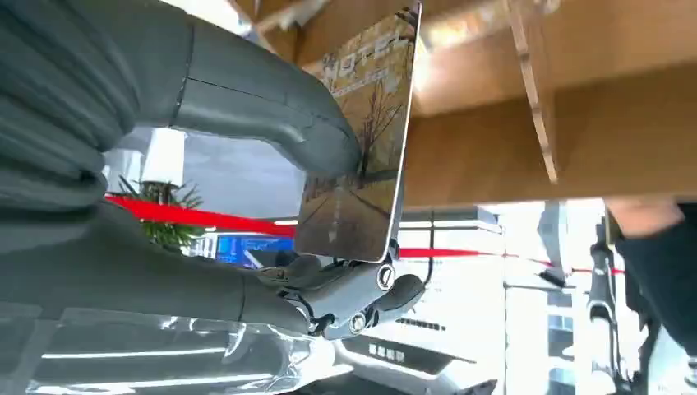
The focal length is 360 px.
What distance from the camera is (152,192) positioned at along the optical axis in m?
2.61

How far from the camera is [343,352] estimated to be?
6.09 metres

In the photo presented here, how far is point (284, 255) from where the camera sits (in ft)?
4.07

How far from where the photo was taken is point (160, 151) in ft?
8.52
